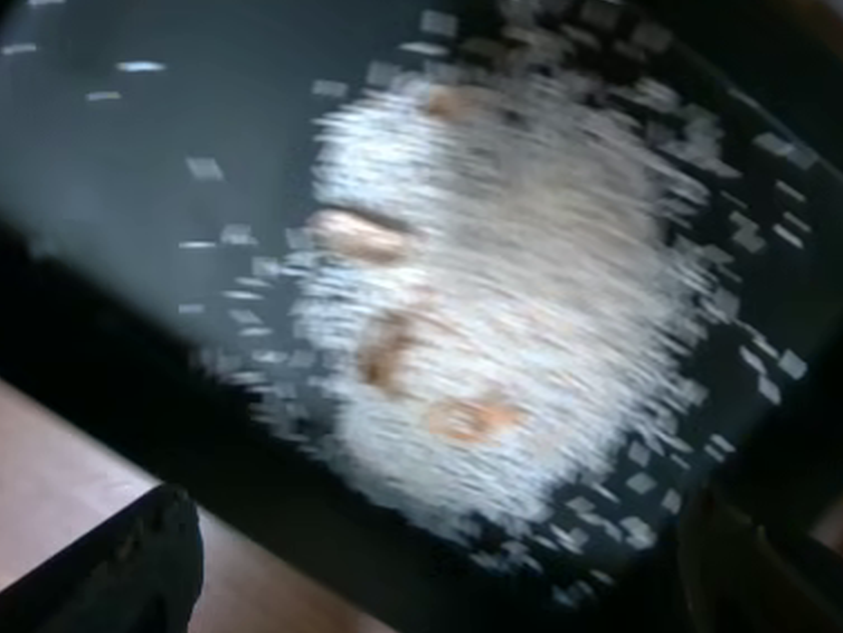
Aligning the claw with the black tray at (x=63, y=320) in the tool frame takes 11.0 centimetres to the left and 3.7 centimetres down.
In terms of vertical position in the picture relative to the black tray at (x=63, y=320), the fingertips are further down.
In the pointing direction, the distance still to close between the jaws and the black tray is 11.5 centimetres.
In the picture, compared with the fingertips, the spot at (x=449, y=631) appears lower.
